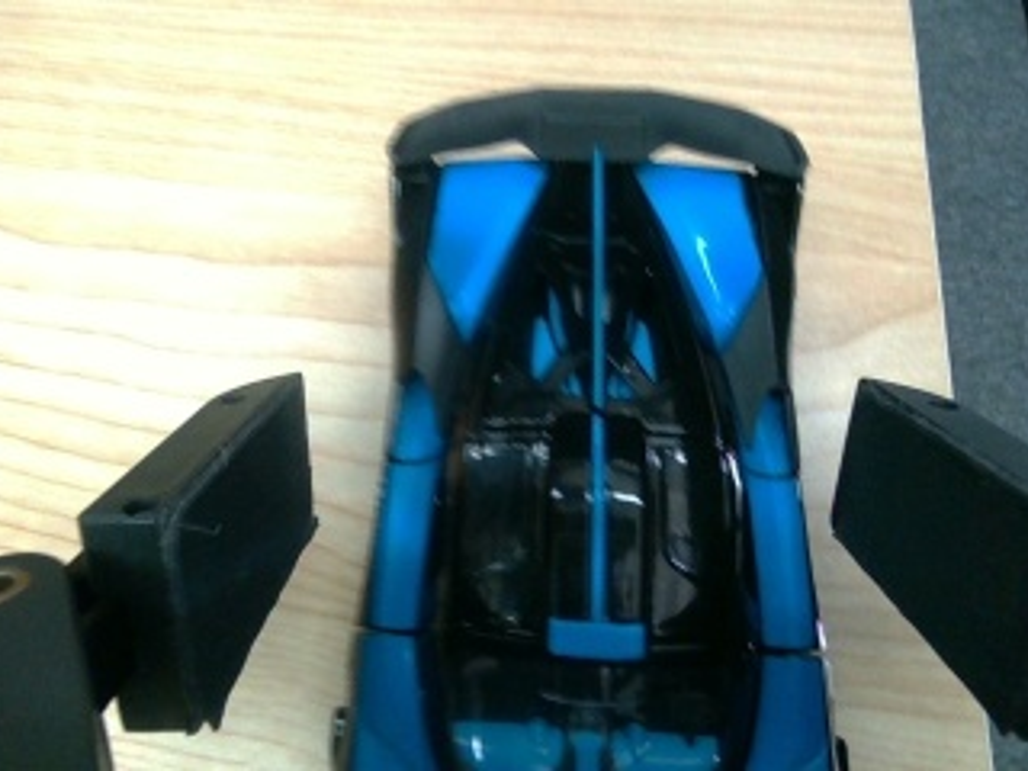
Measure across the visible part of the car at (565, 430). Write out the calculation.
Real span ~ 5.1 cm
Opposite edges: (390, 430), (795, 430)
Apparent span = 795 - 390 = 405 px
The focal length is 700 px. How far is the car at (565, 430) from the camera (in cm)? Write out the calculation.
Distance from the camera = focal length * real span / apparent span = 700 * 5.1 / 405 = 8.8 cm
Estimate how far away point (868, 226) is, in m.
0.147
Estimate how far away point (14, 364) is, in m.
0.139
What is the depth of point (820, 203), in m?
0.150
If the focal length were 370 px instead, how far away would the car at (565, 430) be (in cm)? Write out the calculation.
Distance from the camera = focal length * real span / apparent span = 370 * 5.1 / 405 = 4.7 cm
